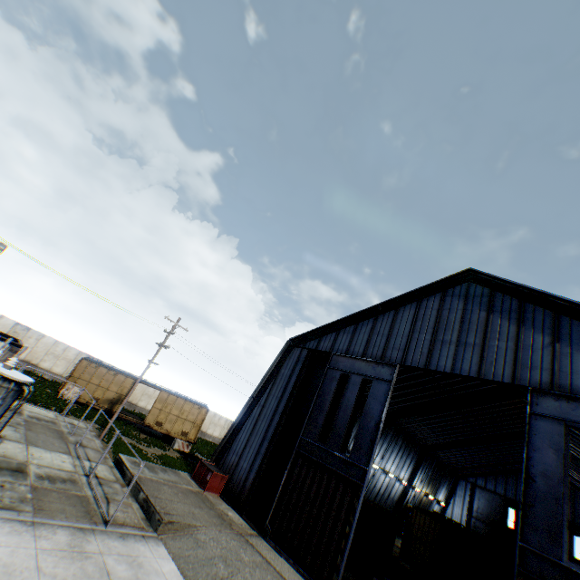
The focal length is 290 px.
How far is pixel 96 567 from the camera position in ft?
27.3

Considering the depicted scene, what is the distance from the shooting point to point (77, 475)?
13.1 meters

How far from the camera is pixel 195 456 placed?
28.1 metres

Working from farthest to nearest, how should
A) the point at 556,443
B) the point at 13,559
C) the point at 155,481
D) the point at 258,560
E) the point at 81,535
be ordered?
the point at 155,481 > the point at 258,560 > the point at 556,443 > the point at 81,535 > the point at 13,559

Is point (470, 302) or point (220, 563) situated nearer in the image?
point (220, 563)

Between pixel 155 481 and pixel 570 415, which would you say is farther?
pixel 155 481

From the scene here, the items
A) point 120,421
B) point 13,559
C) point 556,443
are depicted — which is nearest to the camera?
point 13,559

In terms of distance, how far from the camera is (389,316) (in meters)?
18.6

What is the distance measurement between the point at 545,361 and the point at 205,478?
62.4 ft

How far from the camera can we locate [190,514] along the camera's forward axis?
13.5 m

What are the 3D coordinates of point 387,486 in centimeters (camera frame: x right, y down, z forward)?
(1193, 2402, 3550)

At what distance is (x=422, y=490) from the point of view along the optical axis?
4181 centimetres

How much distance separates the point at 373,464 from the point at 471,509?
27844 millimetres

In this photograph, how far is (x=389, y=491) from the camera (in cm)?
3606

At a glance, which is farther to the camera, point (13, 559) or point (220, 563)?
point (220, 563)

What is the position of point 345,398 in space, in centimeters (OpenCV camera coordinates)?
(324, 630, 1688)

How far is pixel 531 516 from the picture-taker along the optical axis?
32.7 feet

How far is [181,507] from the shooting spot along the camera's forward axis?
44.8 ft

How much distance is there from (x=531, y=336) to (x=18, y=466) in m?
22.3

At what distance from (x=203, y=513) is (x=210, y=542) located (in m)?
2.55

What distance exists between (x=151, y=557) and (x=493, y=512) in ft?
179

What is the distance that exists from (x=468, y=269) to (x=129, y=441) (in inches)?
1062

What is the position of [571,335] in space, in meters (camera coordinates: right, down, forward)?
(11.96, 1.95, 12.33)
